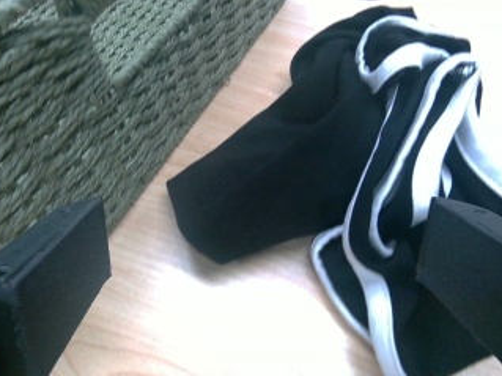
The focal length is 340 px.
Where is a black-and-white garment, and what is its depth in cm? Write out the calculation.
Pixel: (362, 145)
Edges: (321, 278), (470, 52)
Apparent span = √((470 − 321)² + (278 − 52)²) = 271 px
Real span ≈ 11.9 cm
Distance = focal length × real span ÷ apparent span = 340 × 11.9 ÷ 271 = 14.9 cm
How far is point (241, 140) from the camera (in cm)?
19.0
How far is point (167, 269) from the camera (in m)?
0.18
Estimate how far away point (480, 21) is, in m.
0.29
